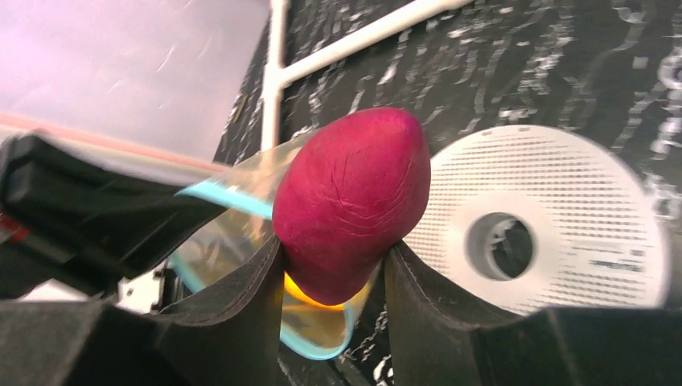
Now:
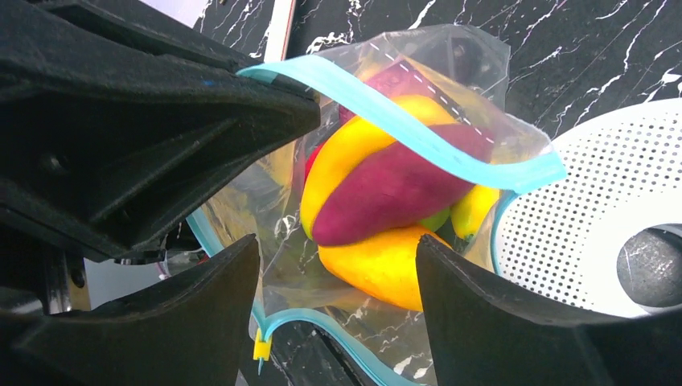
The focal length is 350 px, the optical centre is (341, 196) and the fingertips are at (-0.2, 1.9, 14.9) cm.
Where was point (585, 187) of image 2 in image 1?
[442, 196]
